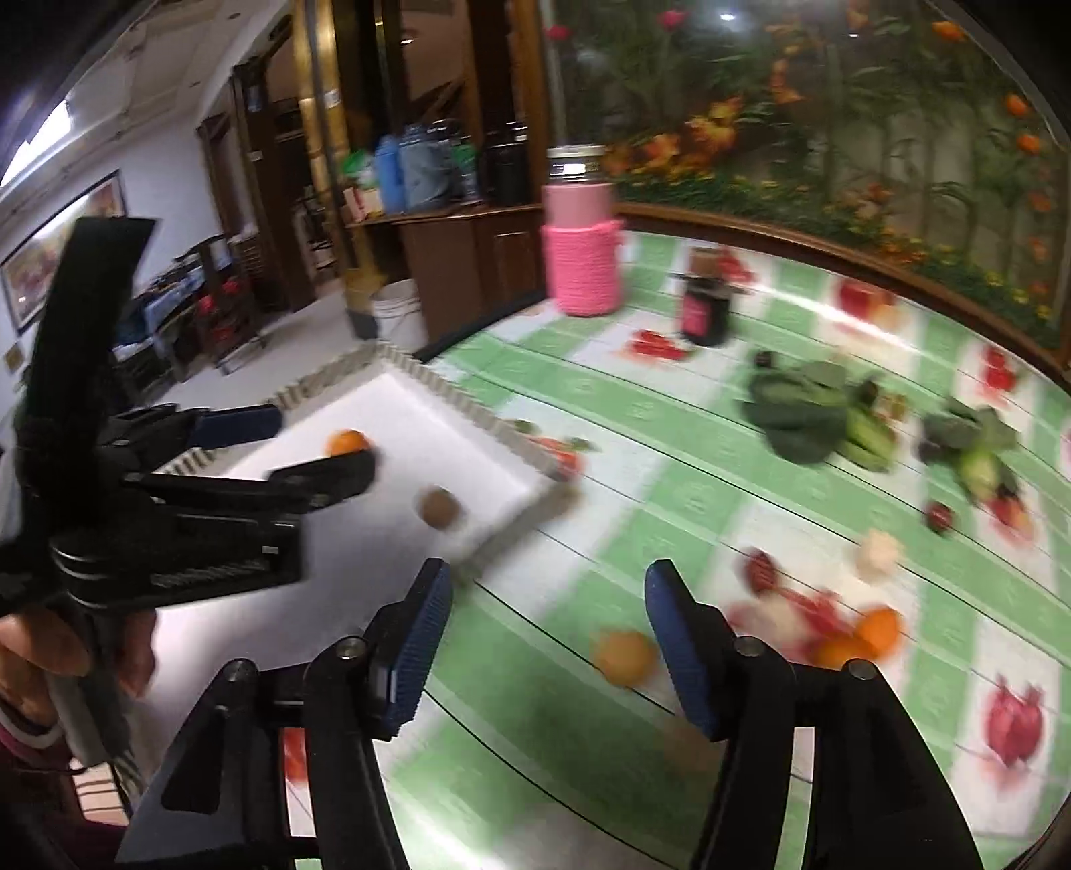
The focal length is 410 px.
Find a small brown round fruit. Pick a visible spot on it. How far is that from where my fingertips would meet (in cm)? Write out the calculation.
Where the fingertips would meet: at (550, 574), depth ≈ 12.9 cm
Small brown round fruit: at (440, 508), depth ≈ 22.4 cm
Forward = object depth − fingertip depth = 22.4 − 12.9 = 9.5 cm
Right of the fingertips ≈ -6.0 cm
Down from the fingertips ≈ -1.0 cm
Straight-line distance = √(forward² + right² + down²) = √(9.5² + (-6.0)² + (-1.0)²) = 11.3 cm
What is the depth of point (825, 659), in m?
0.131
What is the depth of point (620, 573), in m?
0.204
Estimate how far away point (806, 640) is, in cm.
15.2
